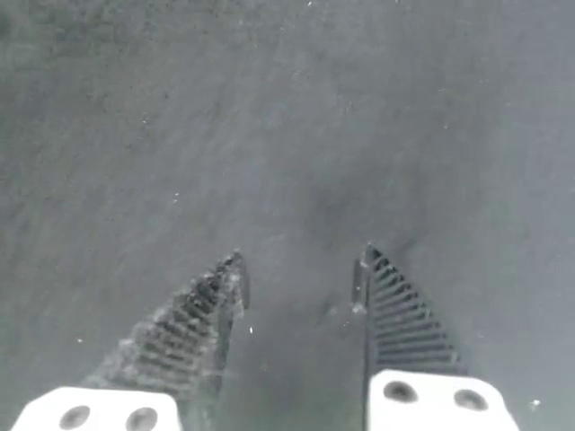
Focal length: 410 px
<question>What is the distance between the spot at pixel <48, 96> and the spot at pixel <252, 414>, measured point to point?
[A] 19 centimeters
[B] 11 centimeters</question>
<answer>A</answer>
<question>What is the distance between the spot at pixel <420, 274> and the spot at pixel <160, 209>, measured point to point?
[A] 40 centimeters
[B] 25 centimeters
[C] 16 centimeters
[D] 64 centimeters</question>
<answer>C</answer>
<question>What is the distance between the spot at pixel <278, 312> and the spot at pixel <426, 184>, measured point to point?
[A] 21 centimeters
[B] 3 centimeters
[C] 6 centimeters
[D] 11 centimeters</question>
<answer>D</answer>
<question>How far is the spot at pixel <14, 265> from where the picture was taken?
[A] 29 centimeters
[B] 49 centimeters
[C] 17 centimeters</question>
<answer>C</answer>
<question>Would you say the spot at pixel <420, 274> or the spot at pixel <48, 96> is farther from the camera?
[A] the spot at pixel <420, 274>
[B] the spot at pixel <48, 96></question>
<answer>A</answer>
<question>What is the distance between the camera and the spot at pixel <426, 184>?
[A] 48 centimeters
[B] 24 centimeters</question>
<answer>B</answer>
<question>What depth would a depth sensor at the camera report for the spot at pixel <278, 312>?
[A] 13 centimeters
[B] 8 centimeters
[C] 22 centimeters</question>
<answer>C</answer>
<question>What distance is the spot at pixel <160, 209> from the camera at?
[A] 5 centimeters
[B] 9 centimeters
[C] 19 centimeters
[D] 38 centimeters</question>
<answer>C</answer>
